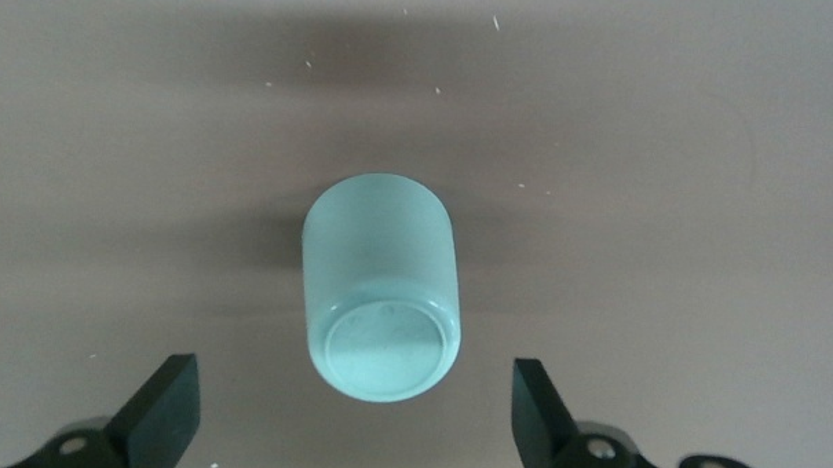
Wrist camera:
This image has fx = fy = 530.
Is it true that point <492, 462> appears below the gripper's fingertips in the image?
yes
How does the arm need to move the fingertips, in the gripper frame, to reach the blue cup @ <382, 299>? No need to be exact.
1 centimeter to the right, 1 centimeter up and 2 centimeters forward
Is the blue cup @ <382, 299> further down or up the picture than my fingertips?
up
